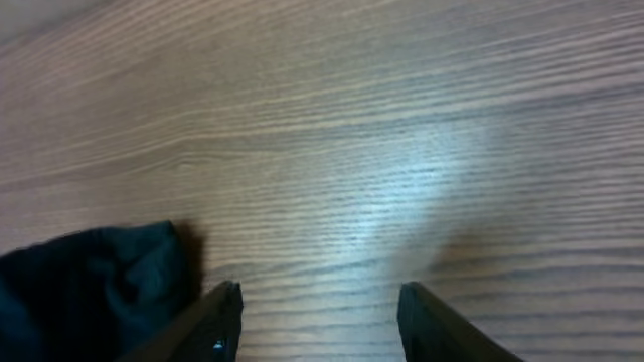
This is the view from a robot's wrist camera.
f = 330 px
> Give me the range from the camera to the black fabric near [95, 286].
24.0 cm
> If you want to line up with the black fabric, is it a left or a right move?
left
